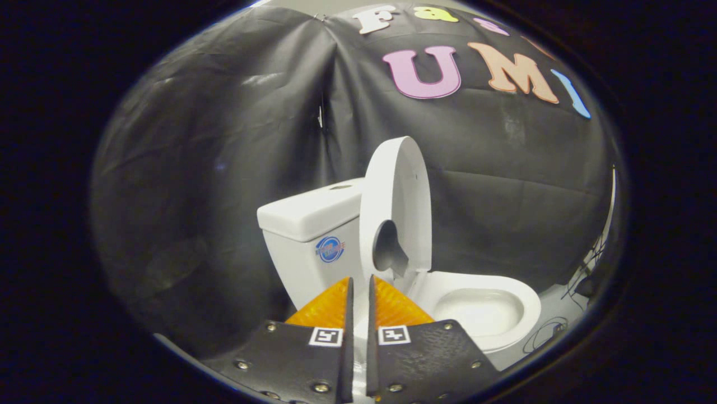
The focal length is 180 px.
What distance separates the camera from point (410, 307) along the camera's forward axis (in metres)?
0.092

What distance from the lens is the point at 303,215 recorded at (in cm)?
20.0

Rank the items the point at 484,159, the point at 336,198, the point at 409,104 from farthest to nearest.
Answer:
the point at 409,104
the point at 484,159
the point at 336,198

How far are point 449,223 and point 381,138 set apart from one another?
478mm

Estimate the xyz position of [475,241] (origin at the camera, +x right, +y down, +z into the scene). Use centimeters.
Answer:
(44.7, 14.6, 62.1)

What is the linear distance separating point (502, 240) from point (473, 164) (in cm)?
36.0

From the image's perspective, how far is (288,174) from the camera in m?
0.530

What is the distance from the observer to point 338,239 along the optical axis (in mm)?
249

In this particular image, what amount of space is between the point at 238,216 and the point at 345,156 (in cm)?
46.2

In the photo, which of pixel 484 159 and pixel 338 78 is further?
pixel 338 78

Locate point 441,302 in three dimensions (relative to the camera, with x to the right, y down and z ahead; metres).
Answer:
(0.207, 0.283, 0.396)

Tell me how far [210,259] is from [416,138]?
83.6 cm

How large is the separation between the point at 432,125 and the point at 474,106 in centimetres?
20.5

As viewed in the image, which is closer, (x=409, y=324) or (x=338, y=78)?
(x=409, y=324)

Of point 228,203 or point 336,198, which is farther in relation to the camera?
point 228,203

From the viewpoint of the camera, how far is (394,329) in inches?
2.62

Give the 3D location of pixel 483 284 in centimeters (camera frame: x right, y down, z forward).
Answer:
(33.6, 24.2, 39.2)

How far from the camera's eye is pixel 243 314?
40.4 centimetres

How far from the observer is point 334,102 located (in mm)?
643

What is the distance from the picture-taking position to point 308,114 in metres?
0.563

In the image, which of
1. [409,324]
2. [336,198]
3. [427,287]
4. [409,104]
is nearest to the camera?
[409,324]

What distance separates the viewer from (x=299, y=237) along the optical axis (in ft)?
0.665

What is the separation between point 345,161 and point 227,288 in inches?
26.12
